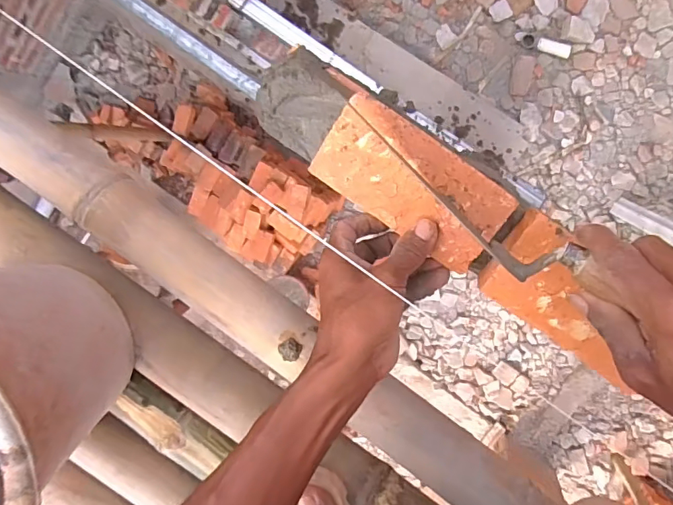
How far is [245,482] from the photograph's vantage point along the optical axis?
0.305 meters

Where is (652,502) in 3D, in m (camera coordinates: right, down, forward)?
(1.512, 1.195, 2.139)

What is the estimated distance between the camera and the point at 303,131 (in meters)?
0.414

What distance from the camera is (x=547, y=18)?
203.1cm

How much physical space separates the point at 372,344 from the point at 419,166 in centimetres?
14.3

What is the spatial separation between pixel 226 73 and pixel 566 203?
1.889m

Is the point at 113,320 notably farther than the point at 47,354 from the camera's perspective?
Yes

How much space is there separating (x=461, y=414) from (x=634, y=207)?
4.473ft

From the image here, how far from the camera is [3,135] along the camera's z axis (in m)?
0.480

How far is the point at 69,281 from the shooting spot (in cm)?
44.8

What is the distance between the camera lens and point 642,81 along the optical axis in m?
1.999

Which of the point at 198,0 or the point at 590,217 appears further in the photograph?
the point at 590,217

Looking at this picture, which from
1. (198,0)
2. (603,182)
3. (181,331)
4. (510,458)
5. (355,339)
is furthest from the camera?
(510,458)

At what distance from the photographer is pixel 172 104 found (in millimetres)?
2640

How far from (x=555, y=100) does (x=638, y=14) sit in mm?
520

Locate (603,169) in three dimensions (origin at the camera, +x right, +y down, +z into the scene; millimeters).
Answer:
(1286, -399, 2100)

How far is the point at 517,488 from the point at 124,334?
0.385m

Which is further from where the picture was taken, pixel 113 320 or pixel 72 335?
pixel 113 320

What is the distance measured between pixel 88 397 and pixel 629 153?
7.763ft

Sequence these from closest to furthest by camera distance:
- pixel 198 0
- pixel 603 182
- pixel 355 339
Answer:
pixel 355 339
pixel 198 0
pixel 603 182

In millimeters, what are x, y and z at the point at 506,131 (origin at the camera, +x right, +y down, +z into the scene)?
(817, -581, 2131)

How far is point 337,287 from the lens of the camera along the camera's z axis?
347 millimetres

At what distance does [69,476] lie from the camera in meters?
0.528
